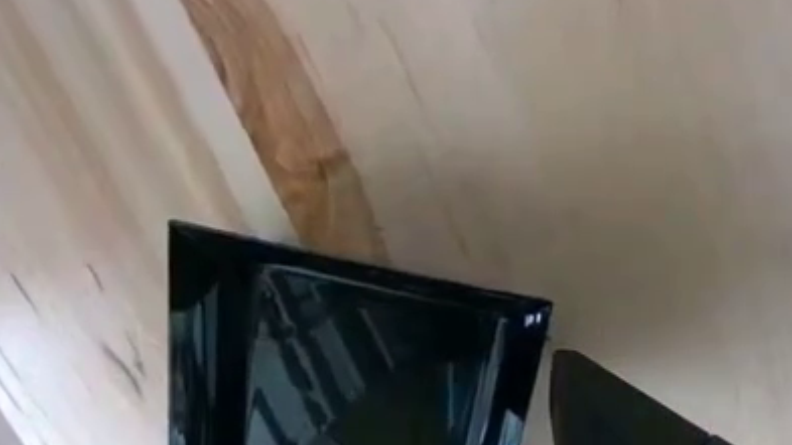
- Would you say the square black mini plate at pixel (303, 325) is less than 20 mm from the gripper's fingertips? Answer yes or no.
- No
